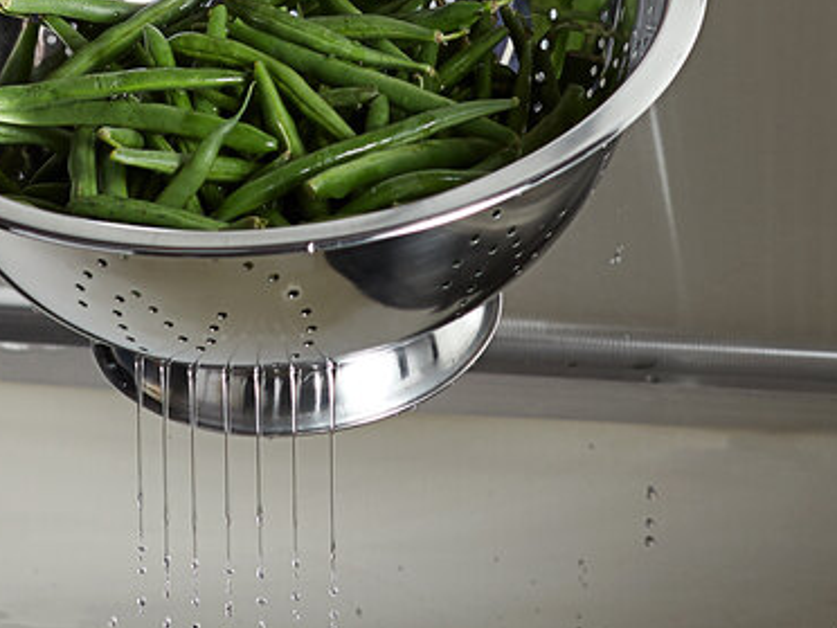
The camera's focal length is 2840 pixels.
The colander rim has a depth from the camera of 0.81 m.
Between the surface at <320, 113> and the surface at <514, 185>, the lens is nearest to the surface at <514, 185>.
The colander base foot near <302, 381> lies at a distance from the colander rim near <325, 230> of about 0.14 m.
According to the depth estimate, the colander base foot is 0.93 m from the camera.
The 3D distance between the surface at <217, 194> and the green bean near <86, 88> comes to 0.06 m.
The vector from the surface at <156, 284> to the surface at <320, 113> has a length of 0.14 m.
